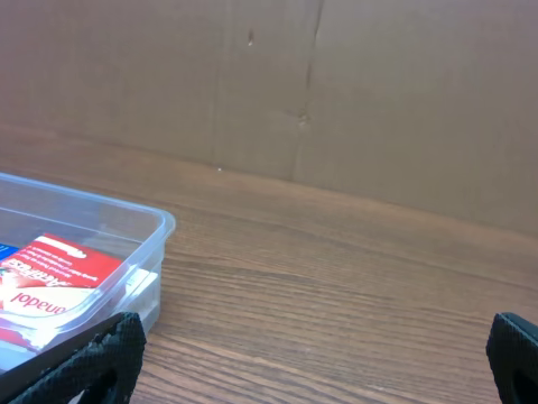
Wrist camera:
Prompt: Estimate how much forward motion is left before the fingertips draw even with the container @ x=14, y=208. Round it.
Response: 8 in.

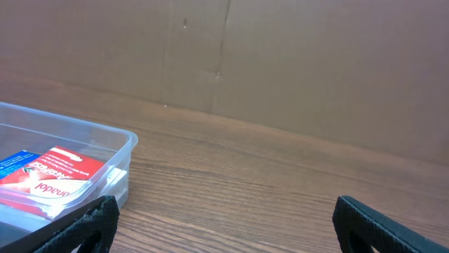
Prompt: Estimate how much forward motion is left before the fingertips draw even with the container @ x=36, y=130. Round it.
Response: 8 in.

